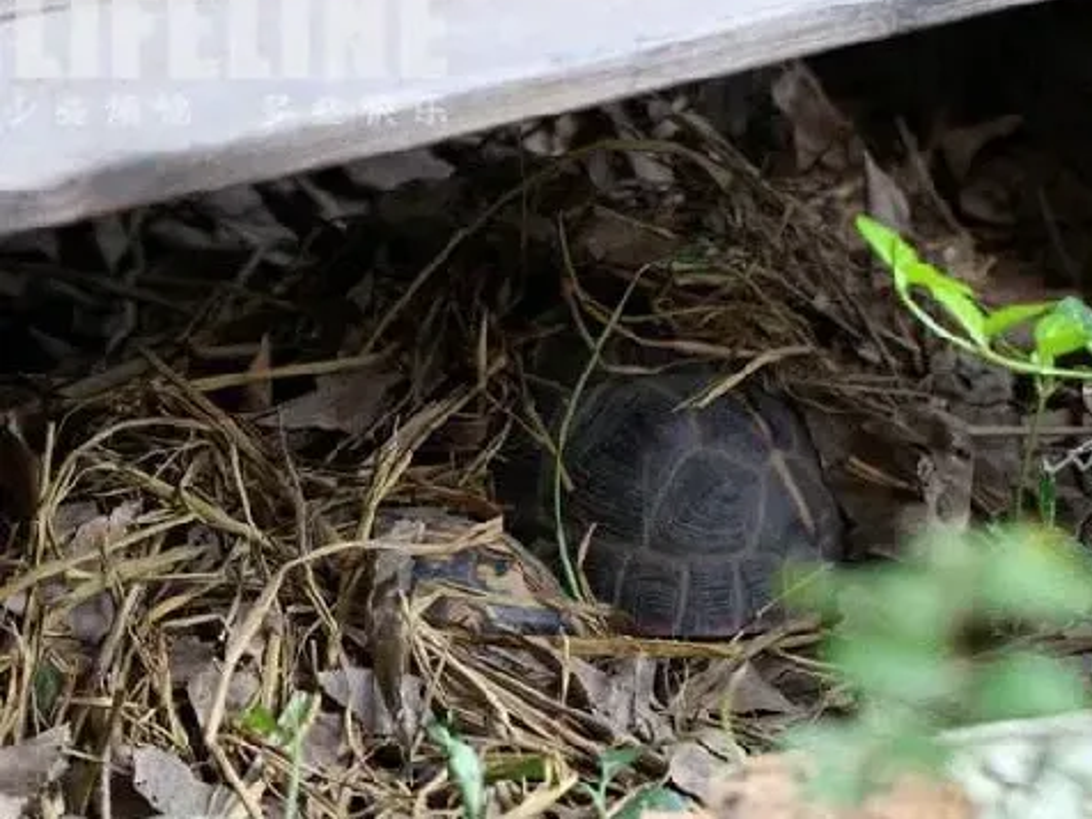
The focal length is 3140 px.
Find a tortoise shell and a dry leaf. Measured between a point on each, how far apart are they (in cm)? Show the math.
Tortoise shell: at (691, 501), depth ≈ 136.9 cm
Dry leaf: at (338, 404), depth ≈ 137.0 cm
Offset in the image plane ≈ 16.0 cm
Depth offset = 137.0 - 136.9 = 0.1 cm
Straight-line distance = √(offset in the image plane² + depth offset²) = √(16.0² + 0.1²) = 16.0 cm
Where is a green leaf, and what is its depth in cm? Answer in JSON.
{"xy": [1042, 576], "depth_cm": 97.3}
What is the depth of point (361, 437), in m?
1.366
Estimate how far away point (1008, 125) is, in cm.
170.1
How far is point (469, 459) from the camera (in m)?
1.376
